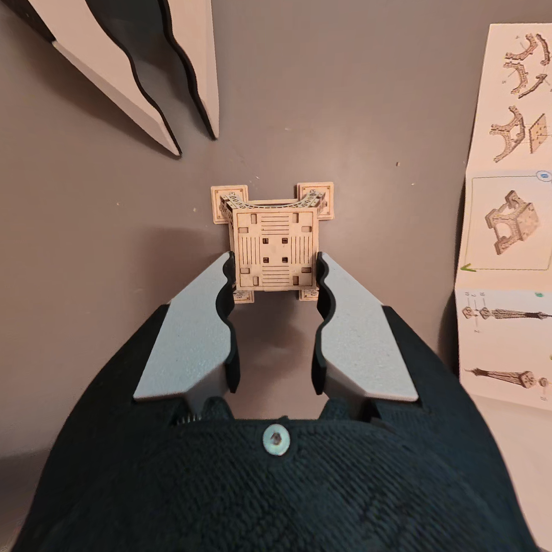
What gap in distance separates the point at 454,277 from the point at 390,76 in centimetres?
15.2

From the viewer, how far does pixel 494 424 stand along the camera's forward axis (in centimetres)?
17.5

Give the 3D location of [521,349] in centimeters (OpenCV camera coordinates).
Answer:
(17.0, 5.0, 16.3)

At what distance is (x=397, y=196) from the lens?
0.564 feet

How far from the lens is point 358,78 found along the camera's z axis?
15.6 centimetres

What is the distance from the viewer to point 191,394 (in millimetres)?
63

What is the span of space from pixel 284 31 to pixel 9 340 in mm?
288

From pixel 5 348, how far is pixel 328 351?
24.3 cm

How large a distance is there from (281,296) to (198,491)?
142 mm

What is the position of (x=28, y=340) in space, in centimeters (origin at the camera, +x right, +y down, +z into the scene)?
(-18.4, 4.8, 17.7)

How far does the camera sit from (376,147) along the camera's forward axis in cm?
16.5

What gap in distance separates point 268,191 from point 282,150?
29mm

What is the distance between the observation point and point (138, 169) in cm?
15.9

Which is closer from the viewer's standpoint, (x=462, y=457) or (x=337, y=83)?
(x=462, y=457)

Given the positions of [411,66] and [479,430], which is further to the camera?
[411,66]

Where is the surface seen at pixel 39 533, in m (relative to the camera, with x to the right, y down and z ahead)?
(-0.041, 0.045, 0.041)

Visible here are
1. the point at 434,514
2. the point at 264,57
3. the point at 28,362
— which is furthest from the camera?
the point at 28,362

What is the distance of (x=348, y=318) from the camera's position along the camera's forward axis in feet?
0.280

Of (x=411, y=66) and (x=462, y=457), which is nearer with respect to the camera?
(x=462, y=457)

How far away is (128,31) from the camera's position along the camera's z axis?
14.4cm

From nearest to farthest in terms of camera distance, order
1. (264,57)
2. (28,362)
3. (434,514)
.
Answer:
(434,514)
(264,57)
(28,362)

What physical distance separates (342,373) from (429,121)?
18.8cm

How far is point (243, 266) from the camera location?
140mm
